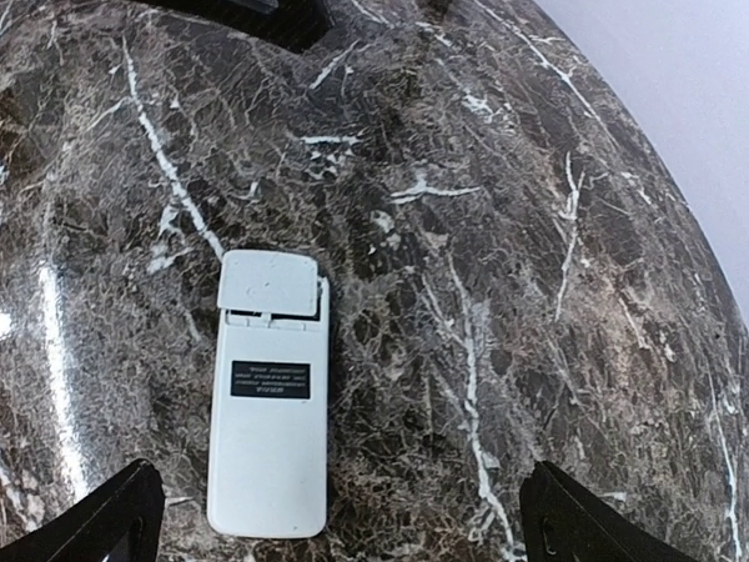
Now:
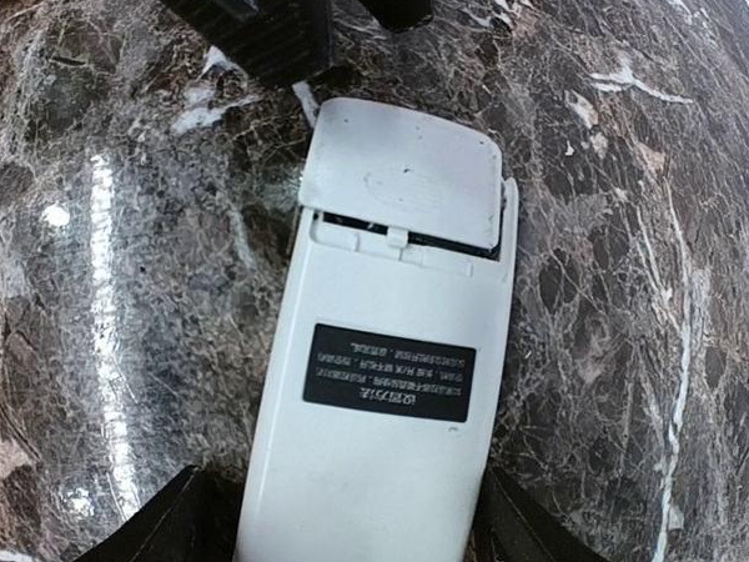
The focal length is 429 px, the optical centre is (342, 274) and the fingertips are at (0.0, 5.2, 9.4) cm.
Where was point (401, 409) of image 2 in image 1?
[277, 394]
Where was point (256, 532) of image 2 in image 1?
[217, 462]
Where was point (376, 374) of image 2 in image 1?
[262, 380]
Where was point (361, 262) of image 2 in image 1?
[250, 331]
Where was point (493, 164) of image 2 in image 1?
[312, 273]
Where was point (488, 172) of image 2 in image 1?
[309, 278]
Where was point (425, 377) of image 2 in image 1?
[286, 379]
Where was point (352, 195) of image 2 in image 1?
[242, 300]
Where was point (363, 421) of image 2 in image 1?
[260, 402]
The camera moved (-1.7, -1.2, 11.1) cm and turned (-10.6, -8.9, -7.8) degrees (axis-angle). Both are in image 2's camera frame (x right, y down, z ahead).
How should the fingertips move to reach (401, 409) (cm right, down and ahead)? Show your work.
Match in image 1: (277, 394)
Lens distortion: small
Corrected for the turn = (277, 394) rotated by (10.6, 8.9, 7.8) degrees = (335, 306)
Parallax in y = 306 − 409 = -103 px
Pixels from centre = 306 − 274 = 32 px
Depth = (focal length × move down − pixels from centre × move ahead) ÷ parallax = (429 × (-1.2) − 32 × 11.1) ÷ (-103) = (-514.8 − 355.2) ÷ (-103) = -870 ÷ (-103) = 8.4 cm
Right of the camera = (x − centre x) × depth ÷ focal length = (401 − 342) × 8.4 ÷ 429 = 1.2 cm
Down from the camera = (y − centre y) × depth ÷ focal length = (409 − 274) × 8.4 ÷ 429 = 2.6 cm
Offset = (right, down, depth) − fingertips = (1.2, 2.6, 8.4) − (0.0, 5.2, 9.4) = (1.2, -2.6, -1.0) cm
Would closing now pinch that exact spot? no
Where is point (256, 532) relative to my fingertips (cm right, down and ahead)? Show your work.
Match in image 1: (217, 462)
Lens distortion: large, but it has little effect on this depth
Corrected for the turn = (217, 462) rotated by (10.6, 8.9, 7.8) degrees = (275, 357)
Parallax in y = 357 − 532 = -175 px
Pixels from centre = 357 − 274 = 83 px
Depth = (focal length × move down − pixels from centre × move ahead) ÷ parallax = (429 × (-1.2) − 83 × 11.1) ÷ (-175) = (-514.8 − 921.3) ÷ (-175) = -1436.1 ÷ (-175) = 8.2 cm
Right of the camera ≈ -1.9 cm
Down from the camera ≈ 5.7 cm
Offset = (right, down, depth) − fingertips = (-1.9, 5.7, 8.2) − (0.0, 5.2, 9.4) = (-1.9, 0.5, -1.2) cm
Would closing now pinch that exact spot? yes
